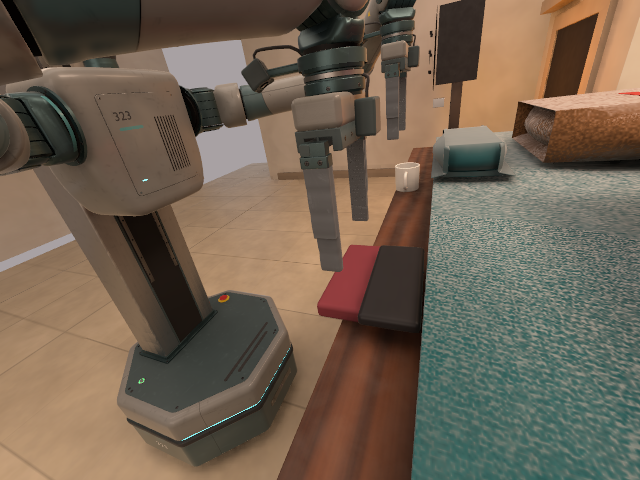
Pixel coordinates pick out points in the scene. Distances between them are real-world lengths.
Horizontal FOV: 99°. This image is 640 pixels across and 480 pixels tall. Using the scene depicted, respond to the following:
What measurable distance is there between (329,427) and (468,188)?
0.68 meters

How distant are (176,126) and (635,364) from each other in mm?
878

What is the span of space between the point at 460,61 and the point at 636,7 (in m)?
0.87

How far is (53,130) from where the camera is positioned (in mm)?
479

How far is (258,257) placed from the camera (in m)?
2.01

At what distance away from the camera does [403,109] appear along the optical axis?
2.239 feet

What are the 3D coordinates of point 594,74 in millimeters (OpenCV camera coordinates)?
(1460, -880, 1446)

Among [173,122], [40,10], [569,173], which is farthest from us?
[569,173]

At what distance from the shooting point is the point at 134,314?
2.760 feet

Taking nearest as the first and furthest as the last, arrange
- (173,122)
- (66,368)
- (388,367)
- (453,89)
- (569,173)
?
1. (388,367)
2. (173,122)
3. (569,173)
4. (66,368)
5. (453,89)

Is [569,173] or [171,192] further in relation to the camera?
[569,173]

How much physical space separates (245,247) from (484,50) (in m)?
2.88

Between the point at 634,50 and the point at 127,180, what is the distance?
6.681 ft

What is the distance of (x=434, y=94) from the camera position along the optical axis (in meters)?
2.88

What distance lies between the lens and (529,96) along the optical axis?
2618 mm

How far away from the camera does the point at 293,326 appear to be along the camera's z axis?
1342 millimetres

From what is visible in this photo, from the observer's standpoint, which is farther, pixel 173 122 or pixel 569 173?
pixel 569 173

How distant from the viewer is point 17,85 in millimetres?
492

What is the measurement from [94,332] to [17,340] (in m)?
0.46

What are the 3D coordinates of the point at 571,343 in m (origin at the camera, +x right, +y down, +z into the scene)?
(0.269, 0.111, 0.290)

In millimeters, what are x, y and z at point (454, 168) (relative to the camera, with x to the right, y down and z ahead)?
(391, -208, 790)

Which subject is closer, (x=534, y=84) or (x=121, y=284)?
(x=121, y=284)

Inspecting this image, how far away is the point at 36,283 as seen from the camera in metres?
2.11
